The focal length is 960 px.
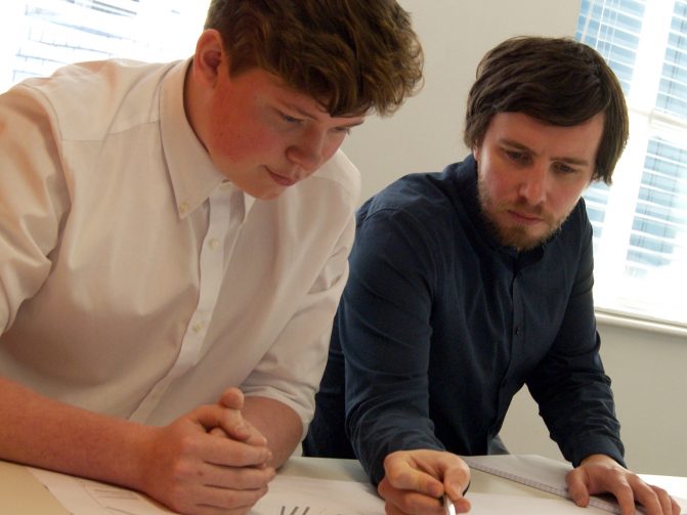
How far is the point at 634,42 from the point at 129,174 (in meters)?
2.79

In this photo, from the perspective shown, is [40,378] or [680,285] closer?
[40,378]

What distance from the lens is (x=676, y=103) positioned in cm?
365

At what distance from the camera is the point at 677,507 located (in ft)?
4.48

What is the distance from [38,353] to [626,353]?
2.64 meters

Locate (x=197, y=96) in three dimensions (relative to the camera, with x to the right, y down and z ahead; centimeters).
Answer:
(-18, -20, 120)

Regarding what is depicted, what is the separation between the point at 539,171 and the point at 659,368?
2150 millimetres

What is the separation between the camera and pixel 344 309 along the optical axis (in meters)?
1.56

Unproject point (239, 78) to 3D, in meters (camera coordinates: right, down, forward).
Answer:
(-0.12, -0.21, 1.11)

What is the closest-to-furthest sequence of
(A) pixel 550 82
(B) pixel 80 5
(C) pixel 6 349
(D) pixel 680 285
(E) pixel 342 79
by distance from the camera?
(E) pixel 342 79, (C) pixel 6 349, (A) pixel 550 82, (B) pixel 80 5, (D) pixel 680 285

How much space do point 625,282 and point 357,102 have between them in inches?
108

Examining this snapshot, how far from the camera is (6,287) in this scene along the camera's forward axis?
1.07 meters

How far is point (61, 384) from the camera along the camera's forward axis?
4.17 feet

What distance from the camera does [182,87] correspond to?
4.01 feet

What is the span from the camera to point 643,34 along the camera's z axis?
3.54 metres

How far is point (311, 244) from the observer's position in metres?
1.35

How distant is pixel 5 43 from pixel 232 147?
145 centimetres

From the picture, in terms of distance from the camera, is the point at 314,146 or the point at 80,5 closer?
the point at 314,146

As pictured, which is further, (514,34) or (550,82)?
(514,34)

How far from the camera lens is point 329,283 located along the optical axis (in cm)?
140

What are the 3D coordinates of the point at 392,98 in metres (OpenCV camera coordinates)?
(0.06, -0.18, 1.08)

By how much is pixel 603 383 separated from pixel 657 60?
2.14 m

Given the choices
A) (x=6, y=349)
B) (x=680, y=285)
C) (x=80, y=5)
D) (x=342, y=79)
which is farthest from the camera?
(x=680, y=285)
